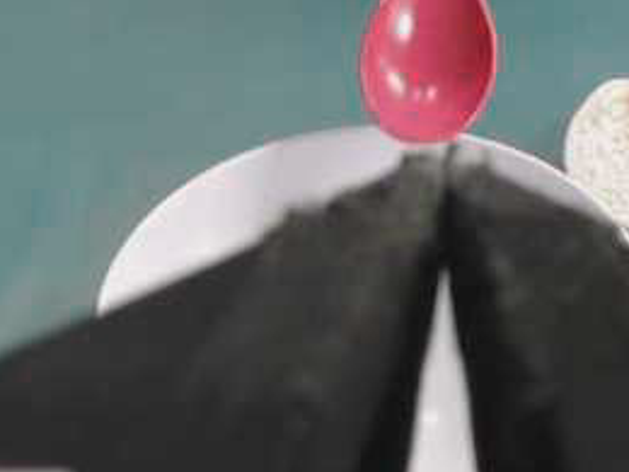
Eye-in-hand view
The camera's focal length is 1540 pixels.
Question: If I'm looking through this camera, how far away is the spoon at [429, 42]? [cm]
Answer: approx. 32.9 cm

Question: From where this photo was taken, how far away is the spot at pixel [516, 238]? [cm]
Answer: approx. 9.5 cm

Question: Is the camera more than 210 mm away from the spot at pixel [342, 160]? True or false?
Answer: true

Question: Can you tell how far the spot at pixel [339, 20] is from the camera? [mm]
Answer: approx. 593 mm

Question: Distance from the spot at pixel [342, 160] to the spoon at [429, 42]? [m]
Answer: approx. 0.162 m

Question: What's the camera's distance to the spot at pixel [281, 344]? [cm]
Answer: approx. 7.5 cm

